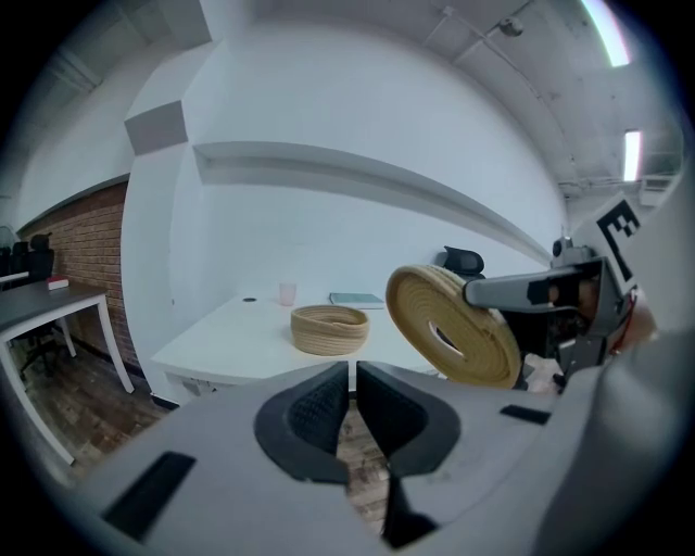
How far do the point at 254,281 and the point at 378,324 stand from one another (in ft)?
2.095

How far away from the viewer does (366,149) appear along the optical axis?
656 millimetres

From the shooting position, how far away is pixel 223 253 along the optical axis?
710 mm

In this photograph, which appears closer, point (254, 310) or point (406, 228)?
point (254, 310)

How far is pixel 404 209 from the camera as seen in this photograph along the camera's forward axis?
3.000ft

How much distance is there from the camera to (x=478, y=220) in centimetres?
109.1

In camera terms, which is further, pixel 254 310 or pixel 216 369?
pixel 254 310

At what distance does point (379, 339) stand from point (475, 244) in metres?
1.192

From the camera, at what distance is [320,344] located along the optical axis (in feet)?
1.211

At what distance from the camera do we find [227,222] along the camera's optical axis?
69.3 centimetres

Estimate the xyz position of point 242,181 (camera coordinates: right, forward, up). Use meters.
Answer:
(-0.544, 0.678, 0.487)

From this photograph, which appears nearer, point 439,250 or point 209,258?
point 209,258

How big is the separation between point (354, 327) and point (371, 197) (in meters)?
0.751

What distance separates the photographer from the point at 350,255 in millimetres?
877

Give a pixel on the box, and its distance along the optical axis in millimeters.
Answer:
[329, 327], 364 millimeters

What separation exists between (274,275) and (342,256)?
14.54 inches

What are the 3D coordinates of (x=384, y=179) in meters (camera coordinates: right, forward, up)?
(0.205, 0.857, 0.566)

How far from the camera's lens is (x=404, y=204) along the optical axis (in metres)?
0.911

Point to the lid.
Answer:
[450, 323]
